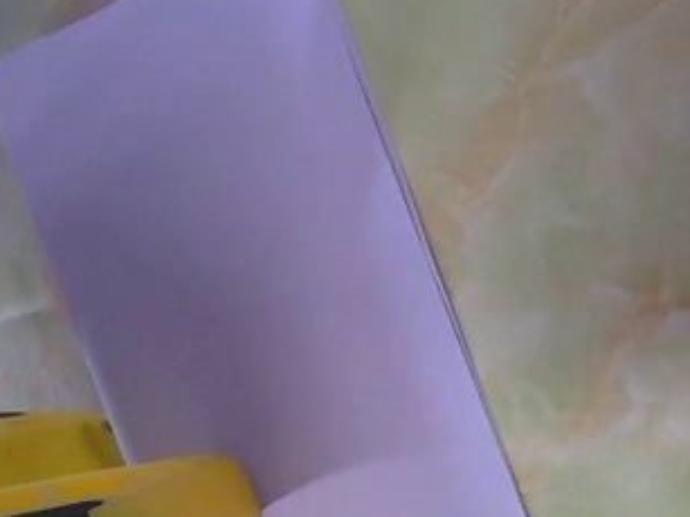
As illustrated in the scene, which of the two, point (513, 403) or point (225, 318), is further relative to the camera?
point (225, 318)

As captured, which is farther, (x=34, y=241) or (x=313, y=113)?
(x=34, y=241)

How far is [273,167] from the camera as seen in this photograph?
153 millimetres

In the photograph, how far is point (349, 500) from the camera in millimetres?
163

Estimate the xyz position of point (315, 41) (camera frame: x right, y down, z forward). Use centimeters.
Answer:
(-0.4, -3.3, 13.6)

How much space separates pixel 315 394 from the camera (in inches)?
6.37

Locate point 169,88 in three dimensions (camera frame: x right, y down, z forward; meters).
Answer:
(-0.032, -0.031, 0.172)

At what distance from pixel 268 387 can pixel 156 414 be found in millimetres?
50

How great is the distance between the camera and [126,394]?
0.729ft

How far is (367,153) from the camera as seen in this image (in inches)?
5.26

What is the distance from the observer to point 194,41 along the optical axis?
0.530ft

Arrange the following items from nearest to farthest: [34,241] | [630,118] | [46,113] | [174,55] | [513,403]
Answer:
[630,118], [513,403], [174,55], [46,113], [34,241]

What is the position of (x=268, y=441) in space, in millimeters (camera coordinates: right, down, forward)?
(-15, 37, 179)

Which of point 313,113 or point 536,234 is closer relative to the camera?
point 536,234

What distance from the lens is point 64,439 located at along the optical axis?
212 millimetres

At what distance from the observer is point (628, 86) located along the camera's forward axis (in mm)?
97

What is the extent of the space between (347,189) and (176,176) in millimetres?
51

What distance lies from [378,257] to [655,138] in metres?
0.053

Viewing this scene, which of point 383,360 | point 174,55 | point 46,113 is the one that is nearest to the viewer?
point 383,360

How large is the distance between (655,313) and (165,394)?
134mm

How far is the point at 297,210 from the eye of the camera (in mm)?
151

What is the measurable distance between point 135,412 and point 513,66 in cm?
14.5

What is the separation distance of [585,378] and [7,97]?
17.2 centimetres
